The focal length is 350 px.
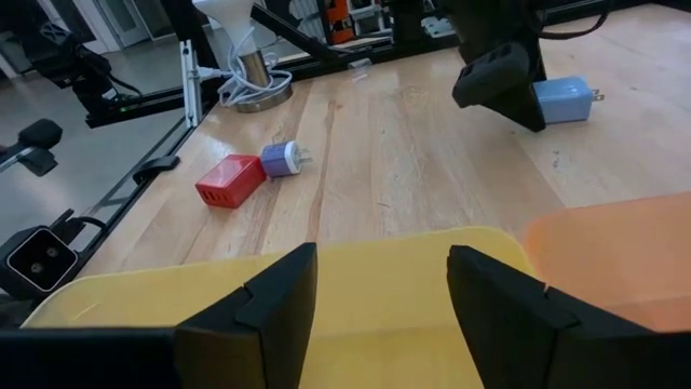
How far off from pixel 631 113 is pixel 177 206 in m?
0.452

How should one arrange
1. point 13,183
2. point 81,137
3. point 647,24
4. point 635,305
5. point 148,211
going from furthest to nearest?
point 81,137 > point 13,183 > point 647,24 > point 148,211 > point 635,305

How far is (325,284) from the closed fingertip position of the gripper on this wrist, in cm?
8.9

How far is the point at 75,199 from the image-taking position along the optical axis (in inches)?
92.94

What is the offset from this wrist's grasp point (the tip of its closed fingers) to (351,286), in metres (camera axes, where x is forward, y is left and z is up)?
(0.081, 0.009, -0.030)

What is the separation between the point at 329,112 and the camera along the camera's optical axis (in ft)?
1.548

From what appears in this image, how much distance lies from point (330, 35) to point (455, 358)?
256.2 centimetres

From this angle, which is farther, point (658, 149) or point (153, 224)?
point (153, 224)

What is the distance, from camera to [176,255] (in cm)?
30.5

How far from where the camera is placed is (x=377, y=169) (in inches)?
13.41

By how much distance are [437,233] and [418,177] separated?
151mm

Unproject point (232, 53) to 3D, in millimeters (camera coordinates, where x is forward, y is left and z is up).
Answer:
(524, 174, 216)

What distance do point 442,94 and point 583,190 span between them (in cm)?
22.7

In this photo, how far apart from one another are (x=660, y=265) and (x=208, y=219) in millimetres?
337

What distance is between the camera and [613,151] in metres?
0.282

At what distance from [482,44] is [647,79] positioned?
0.216 meters

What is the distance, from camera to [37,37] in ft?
1.829

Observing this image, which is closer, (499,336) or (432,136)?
(499,336)

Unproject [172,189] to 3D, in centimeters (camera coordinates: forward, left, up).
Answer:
(40.4, 20.4, 0.9)

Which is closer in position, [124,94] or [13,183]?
[124,94]

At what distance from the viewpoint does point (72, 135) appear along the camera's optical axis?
3.411 metres

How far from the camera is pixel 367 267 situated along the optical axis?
0.182 m

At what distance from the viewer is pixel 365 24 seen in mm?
2185

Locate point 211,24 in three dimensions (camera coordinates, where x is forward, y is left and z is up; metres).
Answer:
(0.557, 0.220, 0.277)

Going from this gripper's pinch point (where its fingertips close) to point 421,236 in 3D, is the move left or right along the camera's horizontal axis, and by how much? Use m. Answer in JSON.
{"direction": "right", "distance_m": 0.025}

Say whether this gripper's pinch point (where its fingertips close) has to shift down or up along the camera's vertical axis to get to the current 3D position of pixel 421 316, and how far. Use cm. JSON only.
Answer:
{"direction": "down", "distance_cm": 4.9}

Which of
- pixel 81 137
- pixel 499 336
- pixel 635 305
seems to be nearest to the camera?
pixel 499 336
